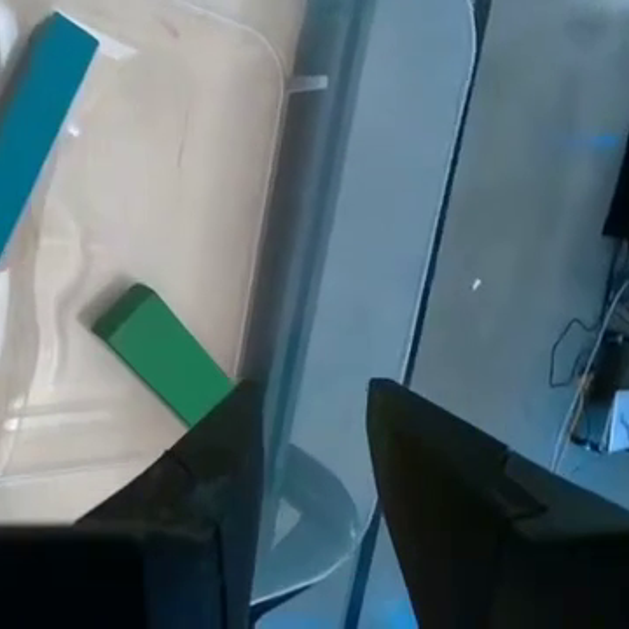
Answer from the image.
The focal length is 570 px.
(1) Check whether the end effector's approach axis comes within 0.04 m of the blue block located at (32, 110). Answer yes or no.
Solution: No
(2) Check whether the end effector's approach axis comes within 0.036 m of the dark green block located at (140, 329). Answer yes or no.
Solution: No
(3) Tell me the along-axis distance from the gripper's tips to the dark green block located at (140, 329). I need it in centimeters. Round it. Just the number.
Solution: 9
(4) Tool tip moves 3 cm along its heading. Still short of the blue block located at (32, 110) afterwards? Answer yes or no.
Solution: Yes
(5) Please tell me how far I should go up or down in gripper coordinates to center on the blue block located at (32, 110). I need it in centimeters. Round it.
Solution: up 5
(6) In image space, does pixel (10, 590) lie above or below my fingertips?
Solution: Below
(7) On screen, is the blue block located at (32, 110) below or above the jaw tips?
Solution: Above
